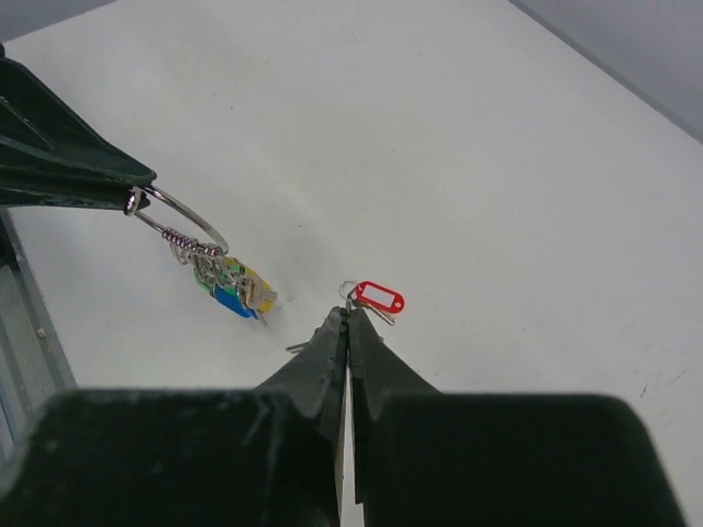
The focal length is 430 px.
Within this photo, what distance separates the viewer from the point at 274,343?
397mm

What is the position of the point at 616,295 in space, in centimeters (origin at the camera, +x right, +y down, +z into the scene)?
(25.8, 2.9, 41.5)

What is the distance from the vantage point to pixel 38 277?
0.429 metres

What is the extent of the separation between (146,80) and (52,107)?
0.419 m

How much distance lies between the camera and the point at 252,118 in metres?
0.520

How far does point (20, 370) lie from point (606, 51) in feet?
2.497

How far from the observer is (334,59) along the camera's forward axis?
1.848ft

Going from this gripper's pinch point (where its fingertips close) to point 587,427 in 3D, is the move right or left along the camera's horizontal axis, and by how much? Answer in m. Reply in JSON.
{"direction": "right", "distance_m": 0.019}

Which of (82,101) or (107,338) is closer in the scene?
(107,338)

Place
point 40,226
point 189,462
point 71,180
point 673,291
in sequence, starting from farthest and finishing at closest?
point 40,226, point 673,291, point 71,180, point 189,462

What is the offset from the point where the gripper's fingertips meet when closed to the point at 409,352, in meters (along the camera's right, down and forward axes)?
(0.053, 0.062, 0.243)

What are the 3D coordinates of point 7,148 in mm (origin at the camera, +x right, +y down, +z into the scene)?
(-129, -44, 158)

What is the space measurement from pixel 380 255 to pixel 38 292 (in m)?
0.346

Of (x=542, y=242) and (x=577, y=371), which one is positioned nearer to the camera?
(x=577, y=371)

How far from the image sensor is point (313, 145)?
19.68 inches

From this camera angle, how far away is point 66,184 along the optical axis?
0.175 metres

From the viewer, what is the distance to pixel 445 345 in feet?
1.298

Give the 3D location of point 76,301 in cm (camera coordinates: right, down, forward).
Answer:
(-27.3, 3.4, 41.8)

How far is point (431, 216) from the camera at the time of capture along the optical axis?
0.456 meters

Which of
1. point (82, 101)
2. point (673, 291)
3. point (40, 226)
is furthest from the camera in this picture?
point (82, 101)

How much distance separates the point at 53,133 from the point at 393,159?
1.177 feet

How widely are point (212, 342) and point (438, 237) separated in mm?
247

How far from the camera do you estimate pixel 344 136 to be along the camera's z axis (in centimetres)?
50.5

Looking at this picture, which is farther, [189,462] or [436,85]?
[436,85]

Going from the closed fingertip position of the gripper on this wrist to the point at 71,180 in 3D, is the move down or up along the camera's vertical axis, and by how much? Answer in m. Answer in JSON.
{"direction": "up", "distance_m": 0.053}

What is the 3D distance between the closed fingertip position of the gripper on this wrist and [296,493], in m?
0.109

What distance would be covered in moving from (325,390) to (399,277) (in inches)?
13.85
